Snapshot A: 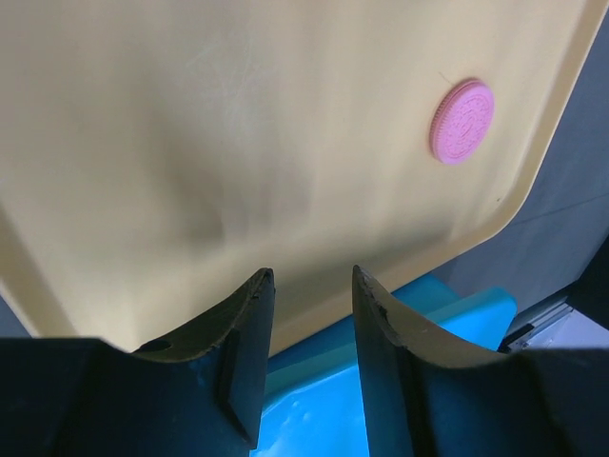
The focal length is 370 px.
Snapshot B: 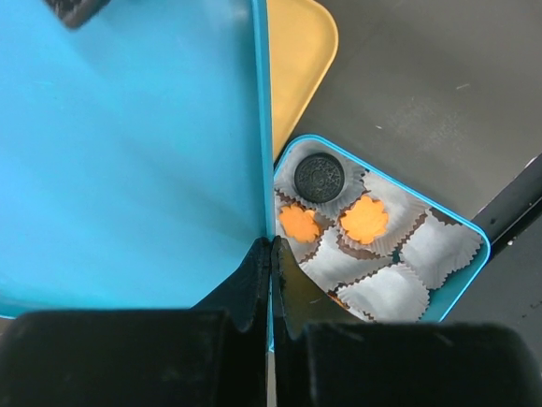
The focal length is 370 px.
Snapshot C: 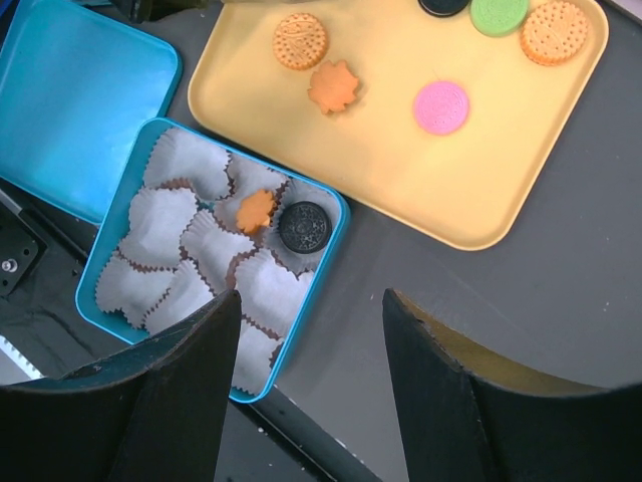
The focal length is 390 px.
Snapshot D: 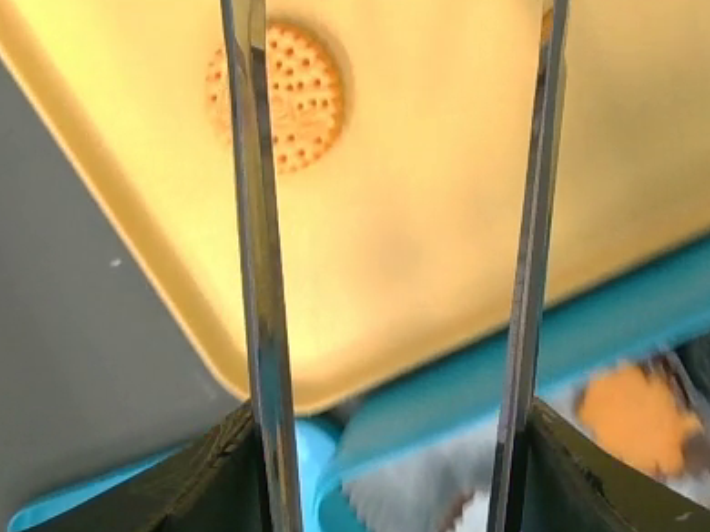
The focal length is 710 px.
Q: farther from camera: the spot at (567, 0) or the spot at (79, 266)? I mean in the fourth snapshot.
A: spot at (79, 266)
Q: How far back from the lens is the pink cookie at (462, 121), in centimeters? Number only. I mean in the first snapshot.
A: 19.8
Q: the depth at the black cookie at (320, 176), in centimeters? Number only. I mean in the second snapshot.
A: 33.3
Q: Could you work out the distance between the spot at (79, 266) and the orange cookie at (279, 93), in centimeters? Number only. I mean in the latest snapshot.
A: 11.7
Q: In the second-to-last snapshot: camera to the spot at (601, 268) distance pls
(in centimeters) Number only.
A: 31.0
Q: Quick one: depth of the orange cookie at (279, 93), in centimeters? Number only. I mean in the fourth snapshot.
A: 24.3
